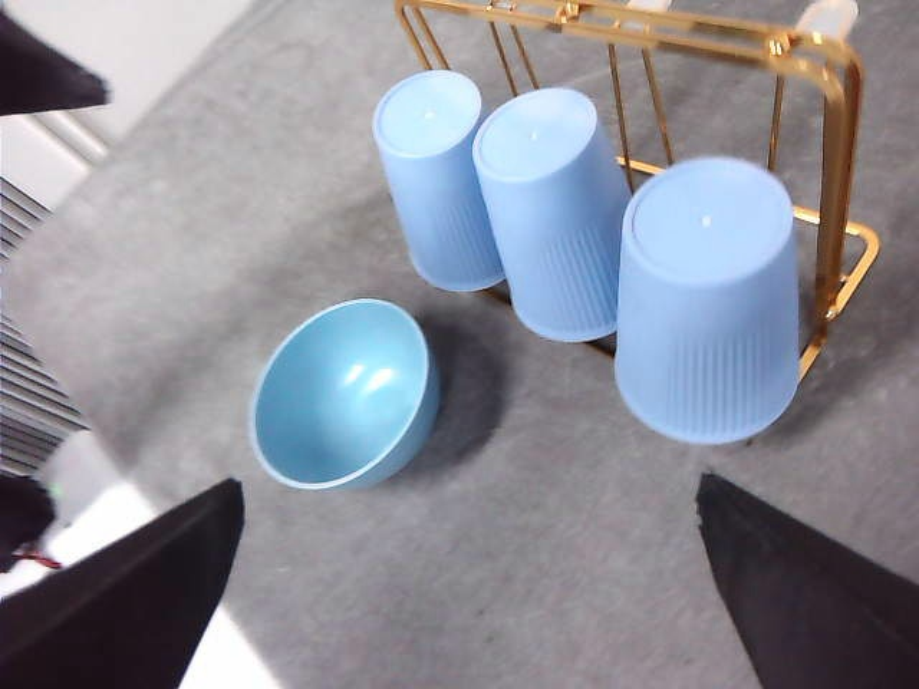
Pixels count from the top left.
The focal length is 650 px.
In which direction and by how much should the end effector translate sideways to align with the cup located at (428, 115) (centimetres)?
From here, 2.1 centimetres left.
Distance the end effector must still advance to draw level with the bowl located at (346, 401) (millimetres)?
About 278 millimetres along the axis.
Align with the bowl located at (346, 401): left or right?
It's left for the bowl located at (346, 401).
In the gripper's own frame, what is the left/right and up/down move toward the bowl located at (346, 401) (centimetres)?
Go 8.2 centimetres left and 11.8 centimetres down.
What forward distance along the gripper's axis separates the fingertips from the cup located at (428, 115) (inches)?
9.2 inches ahead.
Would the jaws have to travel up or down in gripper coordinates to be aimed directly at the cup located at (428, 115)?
Go up.
